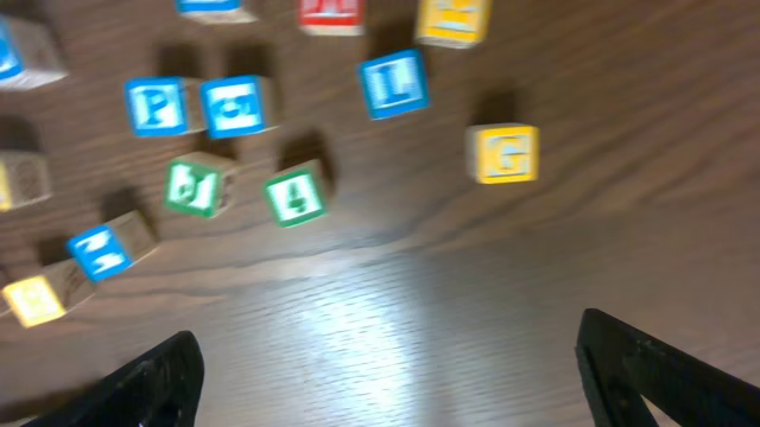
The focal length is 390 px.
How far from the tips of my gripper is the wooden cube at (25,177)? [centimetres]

26.6

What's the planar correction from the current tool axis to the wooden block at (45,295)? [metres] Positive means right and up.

-0.214, -0.080

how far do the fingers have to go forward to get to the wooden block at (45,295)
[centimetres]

12.7

